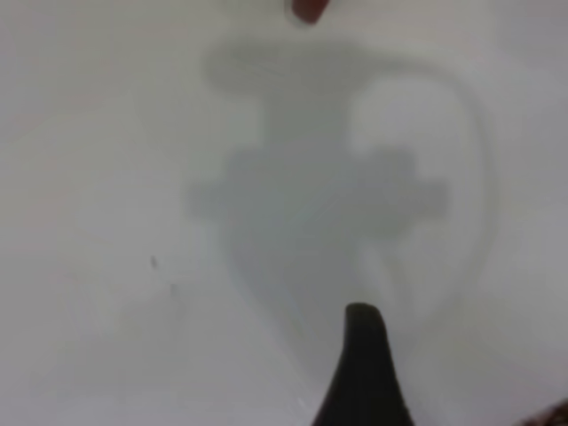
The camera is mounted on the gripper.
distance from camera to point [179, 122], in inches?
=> 13.7
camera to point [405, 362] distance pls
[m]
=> 0.377
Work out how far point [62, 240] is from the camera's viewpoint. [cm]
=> 37.3
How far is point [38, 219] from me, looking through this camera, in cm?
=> 37.1
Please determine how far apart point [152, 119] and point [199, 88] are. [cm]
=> 3.7
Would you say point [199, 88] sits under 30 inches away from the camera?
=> Yes
